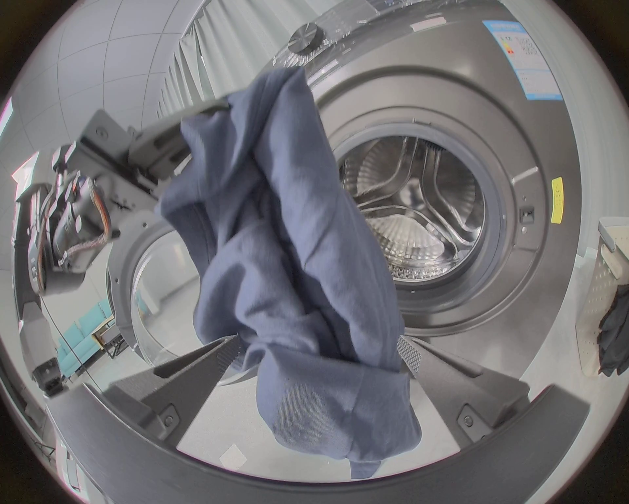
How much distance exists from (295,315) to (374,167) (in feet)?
1.694

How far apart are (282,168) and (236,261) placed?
5.6cm

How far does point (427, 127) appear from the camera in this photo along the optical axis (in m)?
0.154

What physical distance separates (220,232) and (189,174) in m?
0.038

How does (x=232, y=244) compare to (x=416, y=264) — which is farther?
(x=416, y=264)

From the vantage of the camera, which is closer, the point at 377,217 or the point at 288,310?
the point at 288,310

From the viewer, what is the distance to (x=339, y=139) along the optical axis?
0.752ft

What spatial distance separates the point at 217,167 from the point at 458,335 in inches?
16.29

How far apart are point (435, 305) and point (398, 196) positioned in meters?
0.345

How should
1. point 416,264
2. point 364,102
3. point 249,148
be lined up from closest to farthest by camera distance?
point 249,148
point 364,102
point 416,264

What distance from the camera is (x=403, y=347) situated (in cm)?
9.0

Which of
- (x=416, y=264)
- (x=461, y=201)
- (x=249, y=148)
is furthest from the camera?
(x=416, y=264)

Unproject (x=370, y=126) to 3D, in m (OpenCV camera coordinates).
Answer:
(0.074, -0.168, 0.193)

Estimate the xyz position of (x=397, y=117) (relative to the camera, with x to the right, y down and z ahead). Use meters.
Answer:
(0.104, -0.170, 0.170)

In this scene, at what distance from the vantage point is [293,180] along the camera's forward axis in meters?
0.079

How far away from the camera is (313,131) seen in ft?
0.258

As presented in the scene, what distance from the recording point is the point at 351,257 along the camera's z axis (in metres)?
0.087

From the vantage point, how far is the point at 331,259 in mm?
83

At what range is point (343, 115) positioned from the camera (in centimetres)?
20.7

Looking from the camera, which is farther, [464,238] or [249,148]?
[464,238]

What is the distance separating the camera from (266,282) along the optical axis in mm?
90

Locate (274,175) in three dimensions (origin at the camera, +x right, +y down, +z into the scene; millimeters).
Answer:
(-22, -40, 85)

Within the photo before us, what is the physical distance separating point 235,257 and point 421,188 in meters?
0.507
